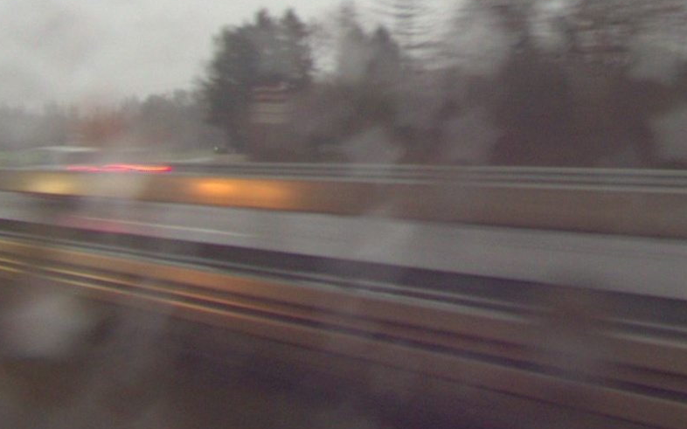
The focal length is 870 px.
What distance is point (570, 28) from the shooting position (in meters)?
43.5

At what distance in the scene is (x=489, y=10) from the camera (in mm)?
43215

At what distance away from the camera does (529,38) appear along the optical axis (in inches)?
1634

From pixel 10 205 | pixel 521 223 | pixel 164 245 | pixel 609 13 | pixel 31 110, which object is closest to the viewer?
pixel 521 223

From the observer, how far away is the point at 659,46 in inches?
1347

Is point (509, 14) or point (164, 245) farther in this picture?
point (509, 14)

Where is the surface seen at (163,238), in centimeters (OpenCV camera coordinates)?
(-389, 46, 1990)

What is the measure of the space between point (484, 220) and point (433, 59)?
126 ft

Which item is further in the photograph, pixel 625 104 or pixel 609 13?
pixel 609 13

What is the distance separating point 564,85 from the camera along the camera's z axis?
4307cm

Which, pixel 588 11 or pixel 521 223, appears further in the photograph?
pixel 588 11

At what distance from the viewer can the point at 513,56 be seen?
41.6 m

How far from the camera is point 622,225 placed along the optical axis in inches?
128

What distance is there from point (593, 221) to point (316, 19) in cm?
2563

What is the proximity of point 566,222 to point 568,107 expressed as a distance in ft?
112

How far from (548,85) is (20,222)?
3798 cm

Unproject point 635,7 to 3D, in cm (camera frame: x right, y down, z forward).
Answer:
(1270, -870, 3615)

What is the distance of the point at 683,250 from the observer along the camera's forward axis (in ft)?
10.2

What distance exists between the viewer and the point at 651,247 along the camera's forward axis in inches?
126

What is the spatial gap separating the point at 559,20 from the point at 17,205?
130 ft

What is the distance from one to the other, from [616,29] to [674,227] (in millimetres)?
34751

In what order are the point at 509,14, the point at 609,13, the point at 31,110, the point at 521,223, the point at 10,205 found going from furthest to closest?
1. the point at 31,110
2. the point at 509,14
3. the point at 609,13
4. the point at 10,205
5. the point at 521,223

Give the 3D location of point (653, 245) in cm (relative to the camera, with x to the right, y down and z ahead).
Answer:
(117, 11, 321)
